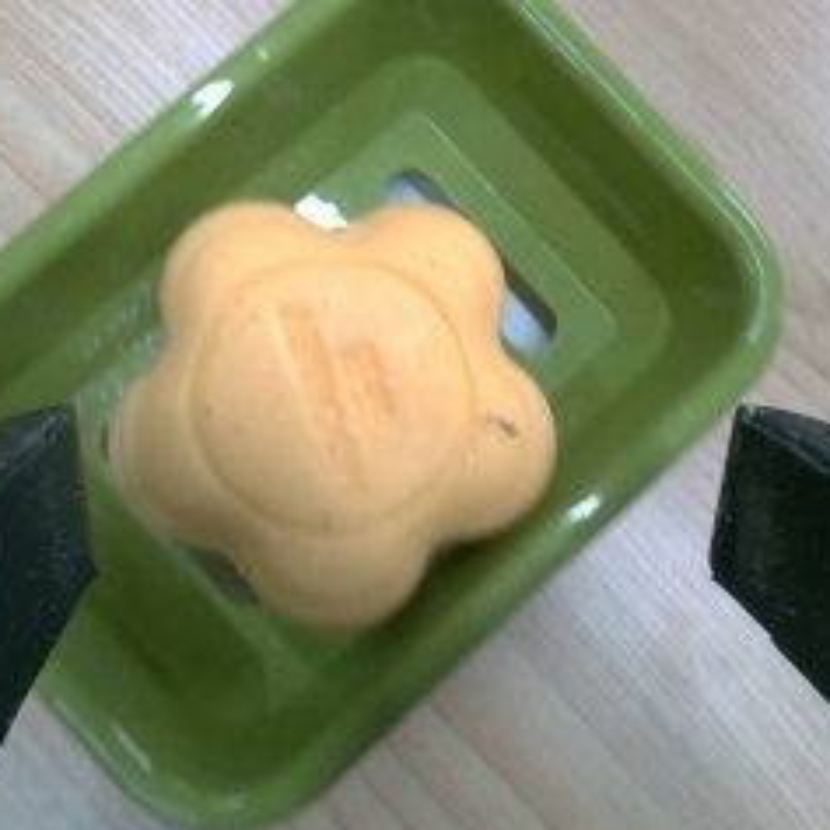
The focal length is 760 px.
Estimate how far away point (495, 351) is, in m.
0.110
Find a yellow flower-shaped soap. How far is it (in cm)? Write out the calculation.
Position in the image: (330, 432)
Opposite edges: (117, 412), (551, 421)
Span in the image = √((551 - 117)² + (421 - 412)²) = 434 px
True span ≈ 6.2 cm
Distance = focal length · true span / span in the image = 760 · 6.2 / 434 = 10.9 cm
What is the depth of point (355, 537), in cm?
10.2
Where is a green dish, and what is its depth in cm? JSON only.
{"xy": [457, 96], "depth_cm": 13.7}
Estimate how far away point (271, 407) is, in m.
0.102
